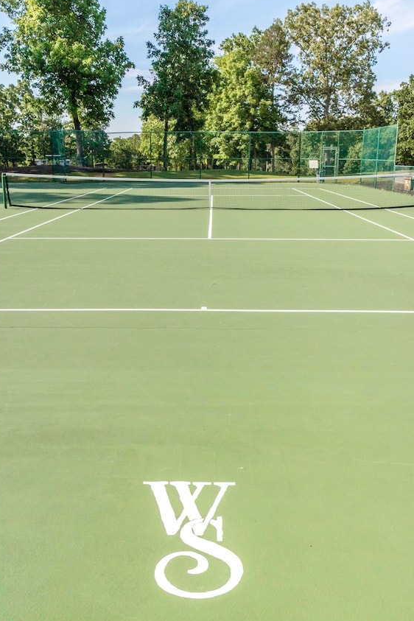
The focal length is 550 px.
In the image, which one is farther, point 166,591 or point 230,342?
point 230,342

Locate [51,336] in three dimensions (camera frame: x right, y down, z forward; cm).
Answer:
(-184, 30, 661)

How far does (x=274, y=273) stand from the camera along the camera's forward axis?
9940 millimetres

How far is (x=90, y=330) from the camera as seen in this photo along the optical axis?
6.81 m

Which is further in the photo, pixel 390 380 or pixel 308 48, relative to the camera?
pixel 308 48

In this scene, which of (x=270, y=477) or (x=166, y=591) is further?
(x=270, y=477)

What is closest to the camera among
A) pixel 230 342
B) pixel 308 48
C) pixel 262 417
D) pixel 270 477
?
pixel 270 477

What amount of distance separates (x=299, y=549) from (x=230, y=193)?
92.6ft

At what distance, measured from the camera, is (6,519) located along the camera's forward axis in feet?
10.7

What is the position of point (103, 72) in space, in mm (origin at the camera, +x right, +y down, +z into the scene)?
(-7824, -17987, 41526)

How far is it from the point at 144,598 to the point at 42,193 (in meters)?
28.9

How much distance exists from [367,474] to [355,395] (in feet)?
4.35

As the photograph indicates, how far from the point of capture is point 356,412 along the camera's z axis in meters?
4.66

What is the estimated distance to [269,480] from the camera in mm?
3666

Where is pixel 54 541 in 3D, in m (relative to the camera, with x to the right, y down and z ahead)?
(-0.83, 1.26, 3.09)

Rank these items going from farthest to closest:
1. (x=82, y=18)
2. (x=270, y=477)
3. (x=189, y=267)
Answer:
(x=82, y=18) → (x=189, y=267) → (x=270, y=477)

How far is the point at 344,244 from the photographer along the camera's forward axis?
13.3 m

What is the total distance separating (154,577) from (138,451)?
1.25m

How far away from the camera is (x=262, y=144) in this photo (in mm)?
48469

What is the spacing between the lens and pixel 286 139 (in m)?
48.6

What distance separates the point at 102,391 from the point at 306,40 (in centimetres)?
5658

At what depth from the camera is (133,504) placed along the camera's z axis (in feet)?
11.2

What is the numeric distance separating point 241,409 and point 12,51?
4723 centimetres
